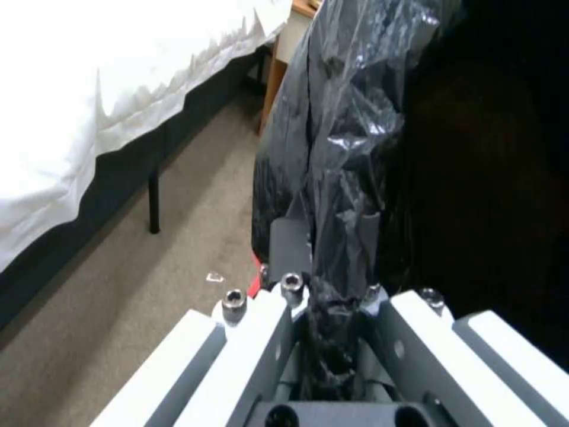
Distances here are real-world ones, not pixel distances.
The distance of point (184,79) from point (194,93) is about 19.3 centimeters.
From the lens, point (220,135) is about 119.7 centimeters away.
Measured point to point, point (13,216) and point (168,202) are 61.1 centimeters apart.
Measured from the camera, point (168,202) is 88.4 centimeters away.
A string stretched from point (220,135) to point (63,255) would measure 80.7 centimeters.
For point (184,79) versus point (63,255), the deeper object is point (184,79).
Point (13,216) lies at roughly 28.0 centimeters from the camera.
